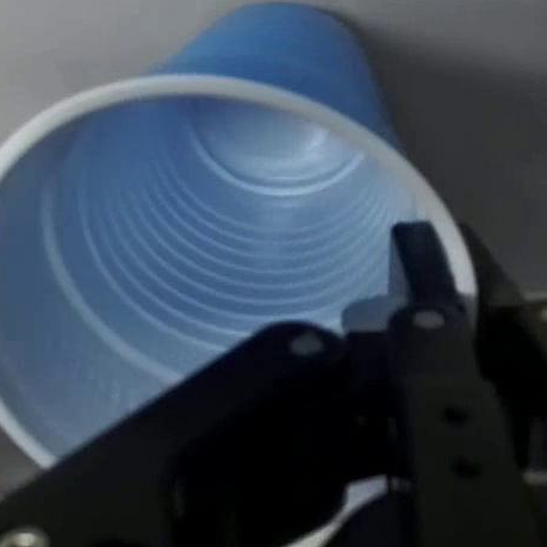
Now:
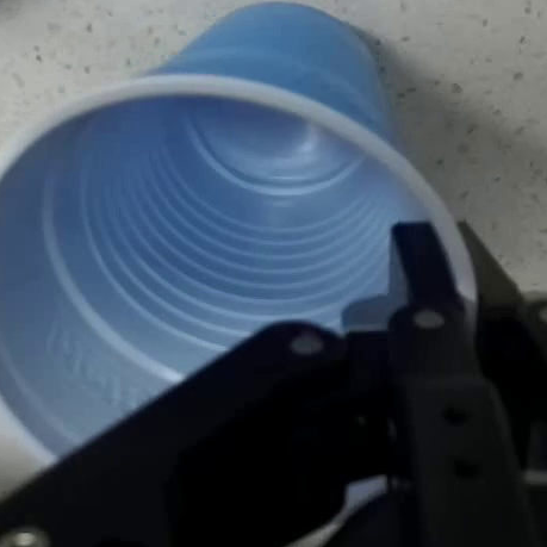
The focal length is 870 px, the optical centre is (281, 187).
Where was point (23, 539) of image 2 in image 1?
on the gripper
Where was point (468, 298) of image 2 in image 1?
on the gripper
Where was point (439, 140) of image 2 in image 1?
out of view
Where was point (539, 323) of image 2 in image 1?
on the gripper
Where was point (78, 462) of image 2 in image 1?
on the gripper
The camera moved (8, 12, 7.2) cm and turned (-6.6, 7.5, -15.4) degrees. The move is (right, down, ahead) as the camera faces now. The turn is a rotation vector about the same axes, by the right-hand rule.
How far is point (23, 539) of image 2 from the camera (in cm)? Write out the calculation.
Match in image 1: it moves with the camera, so can't triangulate
Estimated depth ≈ 8.5 cm
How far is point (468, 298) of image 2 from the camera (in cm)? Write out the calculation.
Match in image 1: it moves with the camera, so can't triangulate
Estimated depth ≈ 13.7 cm
